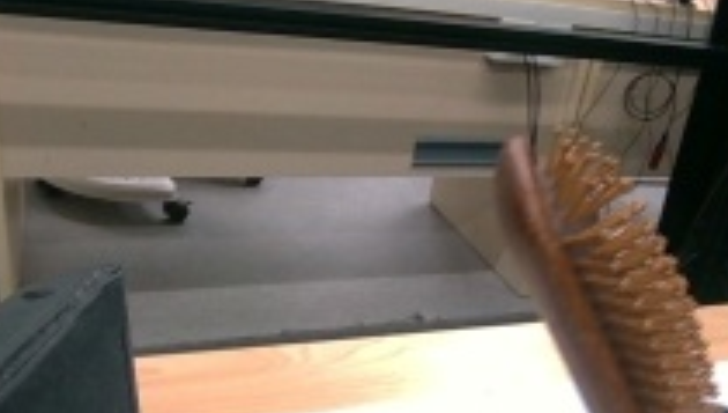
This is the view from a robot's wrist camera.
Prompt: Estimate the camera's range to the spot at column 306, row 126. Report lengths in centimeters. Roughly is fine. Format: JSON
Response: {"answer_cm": 149}

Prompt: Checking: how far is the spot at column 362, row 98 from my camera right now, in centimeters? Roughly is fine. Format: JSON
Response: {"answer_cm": 150}

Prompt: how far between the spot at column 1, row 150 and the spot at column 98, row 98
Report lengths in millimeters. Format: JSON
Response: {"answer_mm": 187}

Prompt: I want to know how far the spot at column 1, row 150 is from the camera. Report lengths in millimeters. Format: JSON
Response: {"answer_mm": 1335}

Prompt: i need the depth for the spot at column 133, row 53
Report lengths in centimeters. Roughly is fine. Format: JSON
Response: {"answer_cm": 132}

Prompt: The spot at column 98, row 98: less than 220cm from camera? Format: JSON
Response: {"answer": true}

